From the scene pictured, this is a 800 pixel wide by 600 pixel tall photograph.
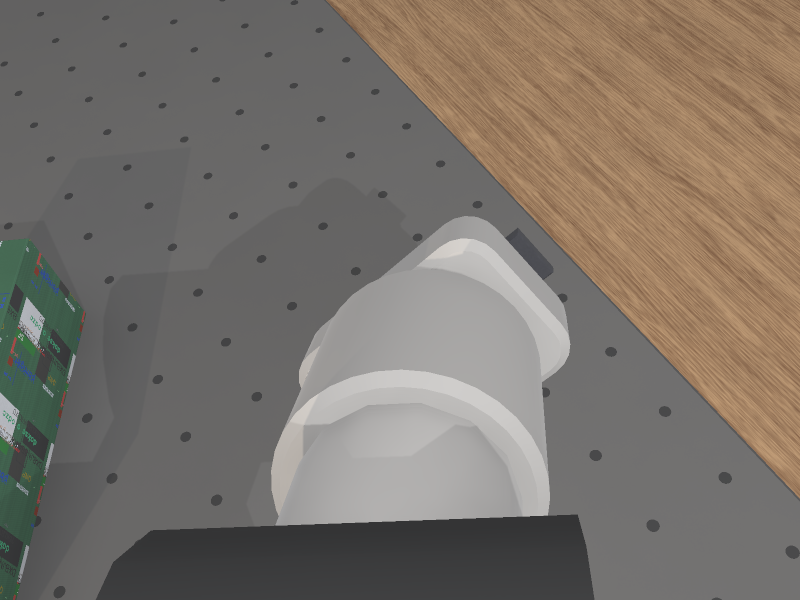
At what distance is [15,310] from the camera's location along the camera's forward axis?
1.410 ft

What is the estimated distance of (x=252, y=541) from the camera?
0.16m

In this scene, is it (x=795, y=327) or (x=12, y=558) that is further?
(x=795, y=327)

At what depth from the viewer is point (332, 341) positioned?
248 millimetres

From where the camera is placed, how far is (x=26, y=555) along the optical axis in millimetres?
422

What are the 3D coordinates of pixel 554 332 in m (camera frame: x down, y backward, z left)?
(0.010, -0.278, -0.049)

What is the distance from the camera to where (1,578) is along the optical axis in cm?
40.0

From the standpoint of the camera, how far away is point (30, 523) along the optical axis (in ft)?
1.40

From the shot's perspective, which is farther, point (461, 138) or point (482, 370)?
point (461, 138)

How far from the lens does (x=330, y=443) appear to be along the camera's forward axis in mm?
205

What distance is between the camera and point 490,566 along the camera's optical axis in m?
0.14

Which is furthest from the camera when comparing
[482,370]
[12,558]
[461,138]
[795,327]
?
[461,138]

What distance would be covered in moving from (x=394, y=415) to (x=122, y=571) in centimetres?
7.5

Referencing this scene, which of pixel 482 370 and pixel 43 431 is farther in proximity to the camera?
pixel 43 431

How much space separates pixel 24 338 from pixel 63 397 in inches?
1.87

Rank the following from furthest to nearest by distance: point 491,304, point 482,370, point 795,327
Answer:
point 795,327 > point 491,304 > point 482,370

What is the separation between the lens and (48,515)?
17.09 inches

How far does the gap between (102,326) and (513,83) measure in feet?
3.67

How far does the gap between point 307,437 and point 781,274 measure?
1121 millimetres

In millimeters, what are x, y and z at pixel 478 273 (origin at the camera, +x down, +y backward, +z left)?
(-8, -273, -24)

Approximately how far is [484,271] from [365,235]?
0.798 feet

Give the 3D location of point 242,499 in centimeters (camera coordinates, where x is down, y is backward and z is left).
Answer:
(9.6, -42.5, 7.6)
